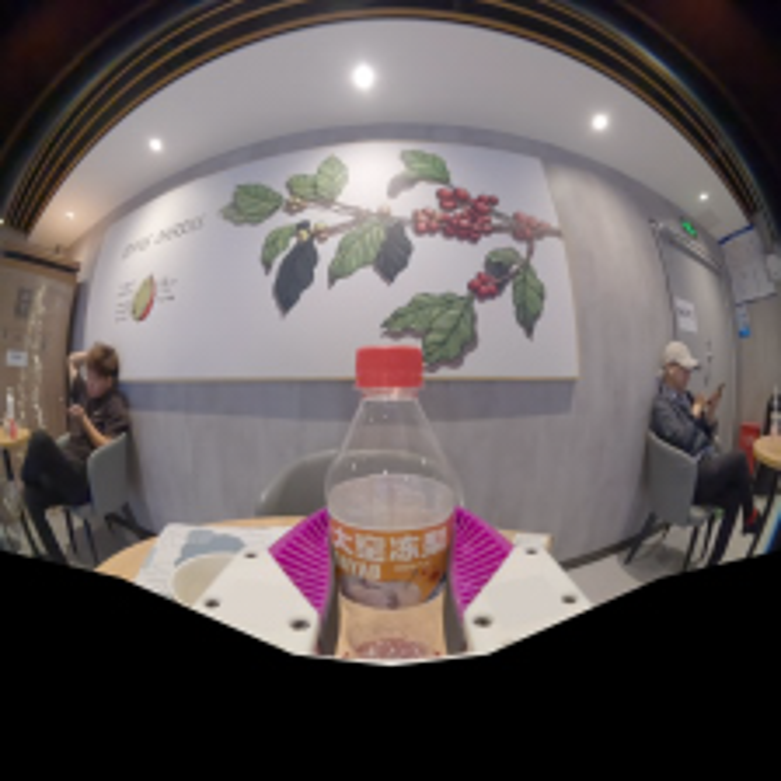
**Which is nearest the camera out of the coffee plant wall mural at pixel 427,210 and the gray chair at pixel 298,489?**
the gray chair

